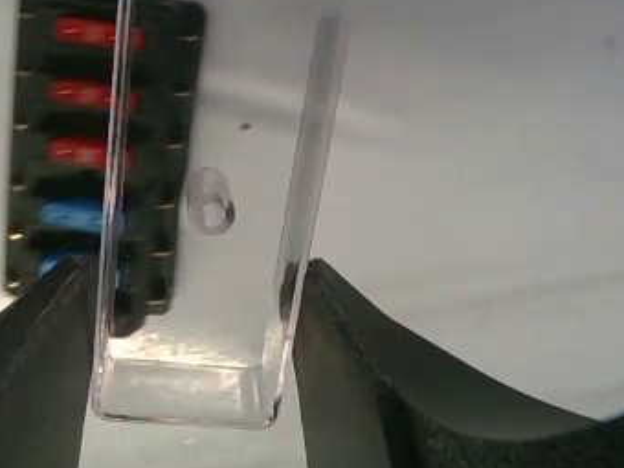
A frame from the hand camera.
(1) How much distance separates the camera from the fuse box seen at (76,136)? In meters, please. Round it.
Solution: That's 0.17 m.
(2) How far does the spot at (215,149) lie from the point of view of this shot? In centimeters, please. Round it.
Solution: I'd say 21 cm.
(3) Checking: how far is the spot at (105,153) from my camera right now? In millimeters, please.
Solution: The spot at (105,153) sits about 174 mm away.
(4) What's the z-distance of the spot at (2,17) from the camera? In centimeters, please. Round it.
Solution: Close to 19 cm.
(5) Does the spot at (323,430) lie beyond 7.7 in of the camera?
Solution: No
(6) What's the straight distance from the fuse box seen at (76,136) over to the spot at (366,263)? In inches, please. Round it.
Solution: I get 4 in.
